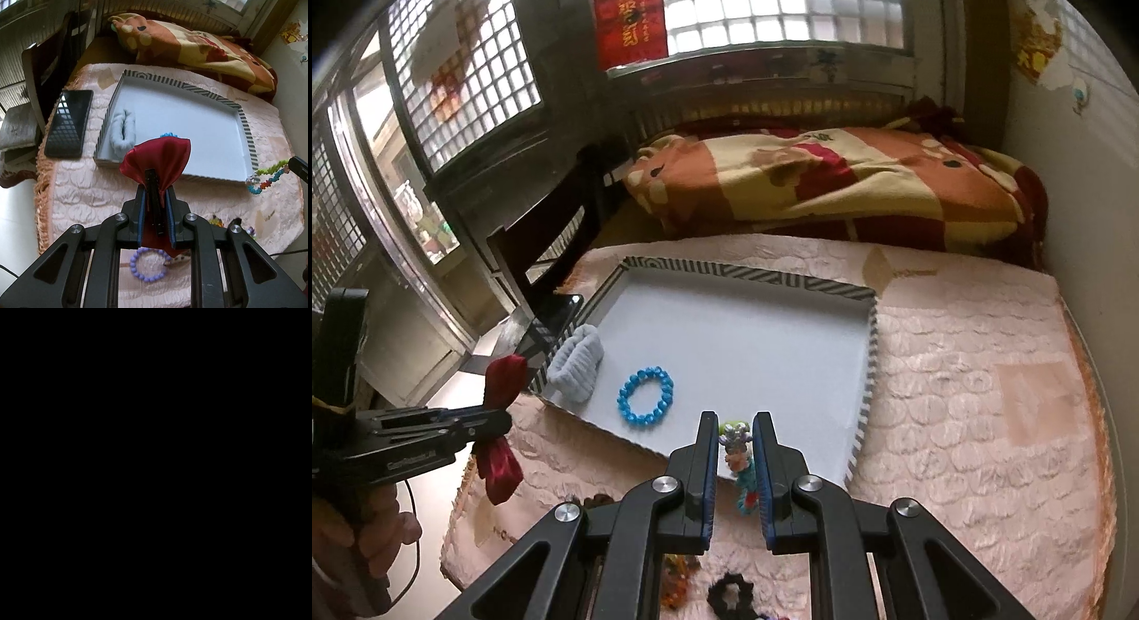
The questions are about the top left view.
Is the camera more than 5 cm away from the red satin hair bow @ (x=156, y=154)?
Yes.

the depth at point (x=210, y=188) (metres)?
0.256 m.

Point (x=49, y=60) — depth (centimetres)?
25.9 cm.

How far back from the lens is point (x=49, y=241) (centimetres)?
15.1 cm.

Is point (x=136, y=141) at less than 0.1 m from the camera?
No.

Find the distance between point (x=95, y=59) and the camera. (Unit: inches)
13.8 in.

